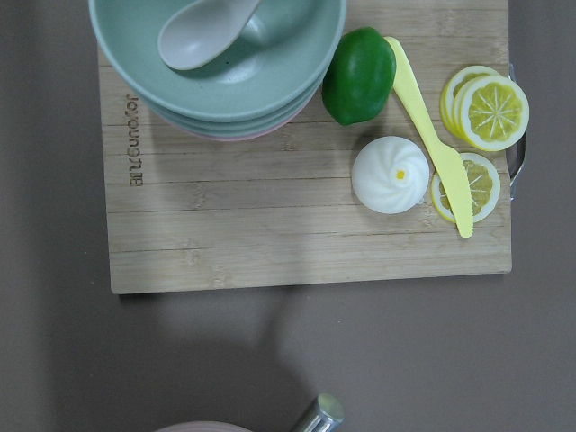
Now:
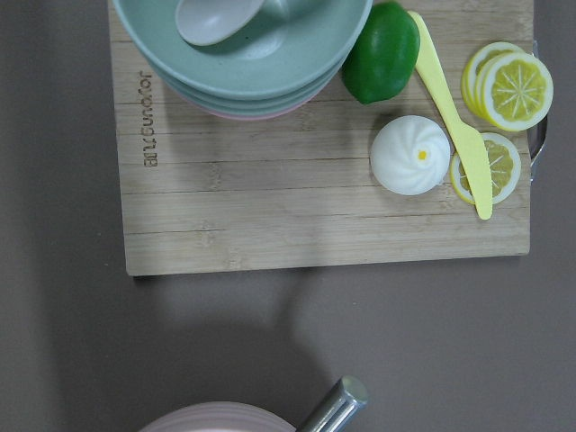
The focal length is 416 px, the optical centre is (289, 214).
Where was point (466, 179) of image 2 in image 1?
[446, 198]
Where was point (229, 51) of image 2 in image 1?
[211, 75]
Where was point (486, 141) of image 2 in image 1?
[465, 161]
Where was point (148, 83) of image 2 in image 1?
[134, 105]
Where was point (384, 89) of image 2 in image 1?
[362, 111]
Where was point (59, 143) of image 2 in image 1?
[48, 164]
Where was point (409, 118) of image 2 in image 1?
[388, 139]
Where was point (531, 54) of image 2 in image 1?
[507, 77]
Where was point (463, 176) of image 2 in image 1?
[443, 195]
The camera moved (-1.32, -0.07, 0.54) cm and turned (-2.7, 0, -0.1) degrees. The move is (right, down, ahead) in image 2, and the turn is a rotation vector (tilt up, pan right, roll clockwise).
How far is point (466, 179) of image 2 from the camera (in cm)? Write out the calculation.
Match in image 1: (446, 198)
Lens distortion: small
Without the rotation = (446, 198) rotated by (2.7, 0, 0.1) degrees = (447, 179)
Parallax in x = 447 - 466 = -19 px
Pixels from centre = 447 - 289 = 158 px
Depth = (focal length * move right - pixels from centre * move ahead) / parallax = (416 * (-1.32) - 158 * 0.54) / (-19) = (-549.12 - 85.32) / (-19) = -634.44 / (-19) = 33.4 cm
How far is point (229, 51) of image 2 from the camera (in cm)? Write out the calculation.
Match in image 1: (211, 75)
Lens distortion: small
Without the rotation = (211, 75) rotated by (2.7, 0, 0.1) degrees = (210, 53)
Parallax in x = 210 - 229 = -19 px
Pixels from centre = 210 - 289 = -79 px
Depth = (focal length * move right - pixels from centre * move ahead) / parallax = (416 * (-1.32) - (-79) * 0.54) / (-19) = (-549.12 - (-42.66)) / (-19) = -506.46 / (-19) = 26.7 cm
